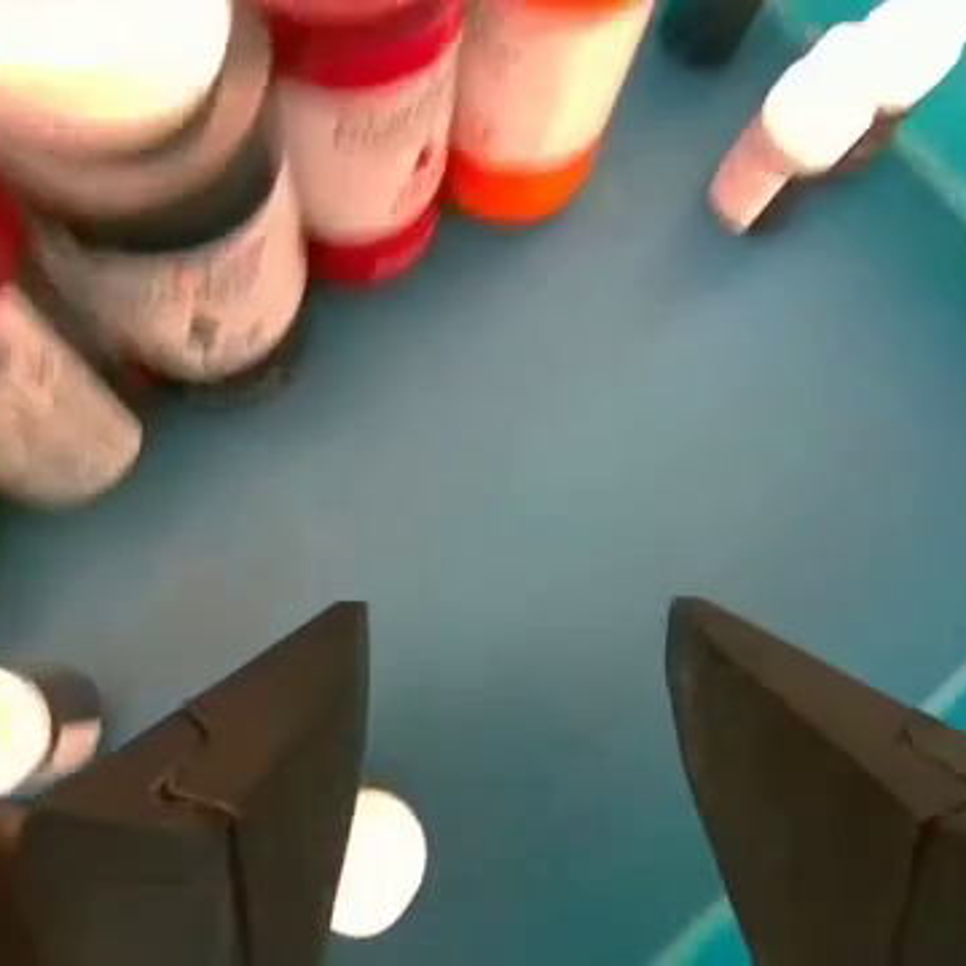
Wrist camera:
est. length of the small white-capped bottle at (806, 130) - 4.0 cm
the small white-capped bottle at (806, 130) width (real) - 1.8 cm
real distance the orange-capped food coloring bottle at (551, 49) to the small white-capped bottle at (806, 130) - 5.5 cm
